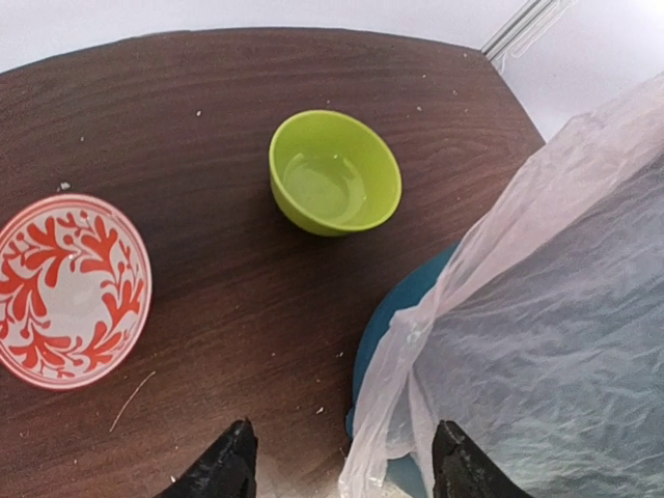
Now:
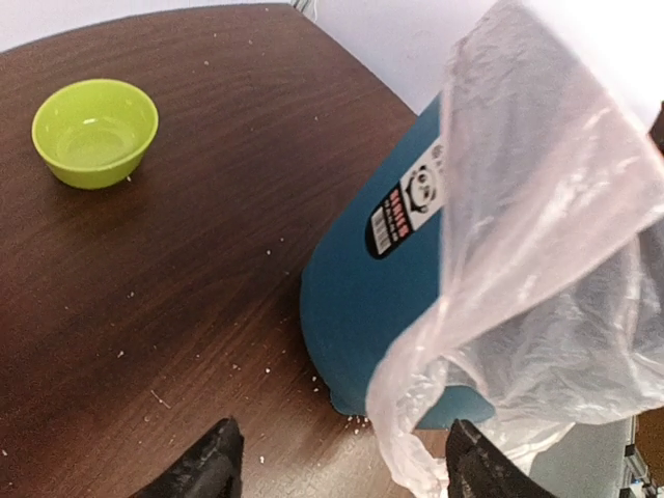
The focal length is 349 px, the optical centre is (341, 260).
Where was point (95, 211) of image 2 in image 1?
[316, 254]
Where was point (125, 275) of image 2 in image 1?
[338, 331]
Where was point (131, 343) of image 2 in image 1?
[332, 399]
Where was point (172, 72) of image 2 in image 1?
[390, 110]
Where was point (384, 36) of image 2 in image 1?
[565, 114]
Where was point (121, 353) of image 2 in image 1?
[322, 406]
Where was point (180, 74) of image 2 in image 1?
[396, 115]
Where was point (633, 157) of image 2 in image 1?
moved
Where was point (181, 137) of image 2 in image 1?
hidden
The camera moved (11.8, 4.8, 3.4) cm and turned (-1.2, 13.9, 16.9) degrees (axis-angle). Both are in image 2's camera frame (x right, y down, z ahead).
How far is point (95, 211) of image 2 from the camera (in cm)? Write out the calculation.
In image 1: (316, 254)
Lens distortion: too large to triangulate
Depth ≈ 24.7 cm
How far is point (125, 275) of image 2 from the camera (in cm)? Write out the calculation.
In image 1: (338, 331)
Lens distortion: too large to triangulate
Depth ≈ 24.1 cm
